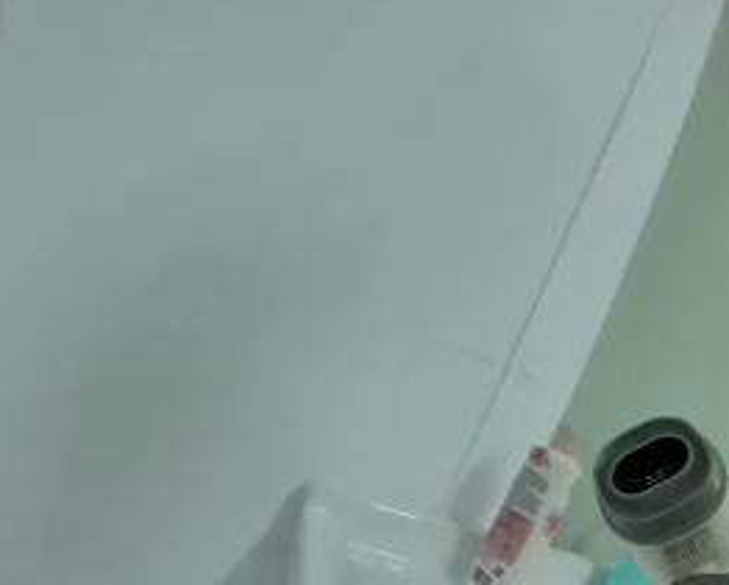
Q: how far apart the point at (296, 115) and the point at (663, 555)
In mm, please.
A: 515mm
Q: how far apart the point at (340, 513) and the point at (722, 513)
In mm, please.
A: 364mm
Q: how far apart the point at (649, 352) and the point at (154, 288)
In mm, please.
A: 717mm
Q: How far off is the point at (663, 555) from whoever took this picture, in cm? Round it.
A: 14cm
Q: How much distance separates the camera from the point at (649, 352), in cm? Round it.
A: 60cm
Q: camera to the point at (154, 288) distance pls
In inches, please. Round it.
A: 18in
